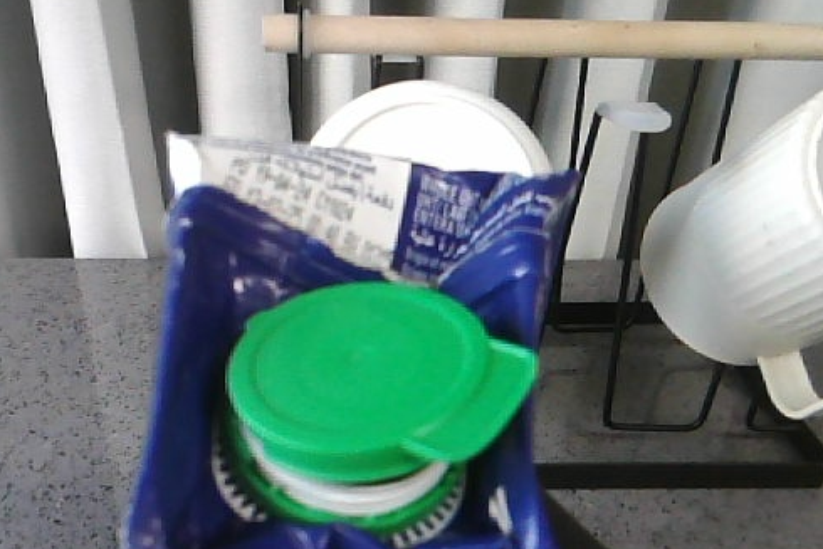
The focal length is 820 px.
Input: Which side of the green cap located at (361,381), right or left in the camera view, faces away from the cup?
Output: left
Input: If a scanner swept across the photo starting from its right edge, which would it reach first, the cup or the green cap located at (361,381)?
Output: the cup
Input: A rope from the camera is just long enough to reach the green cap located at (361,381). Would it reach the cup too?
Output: no
